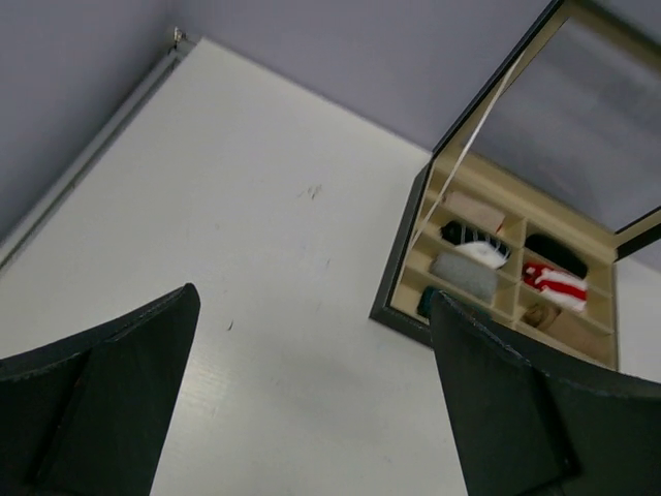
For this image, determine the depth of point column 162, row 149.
~50.0 cm

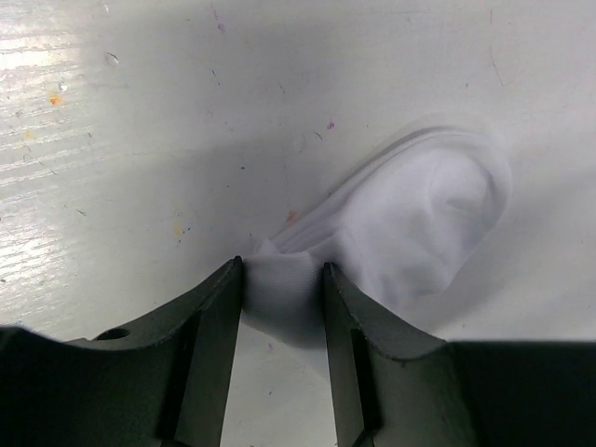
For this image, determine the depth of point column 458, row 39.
~15.9 cm

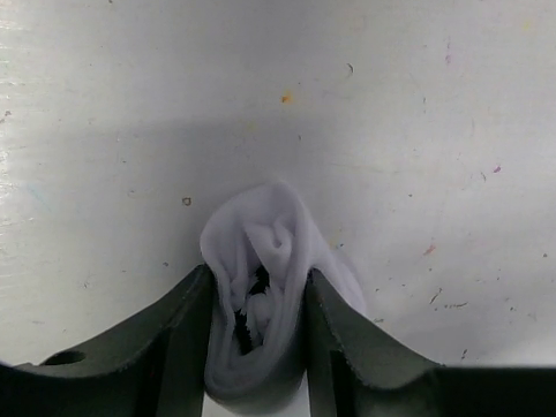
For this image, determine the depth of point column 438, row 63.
~14.7 cm

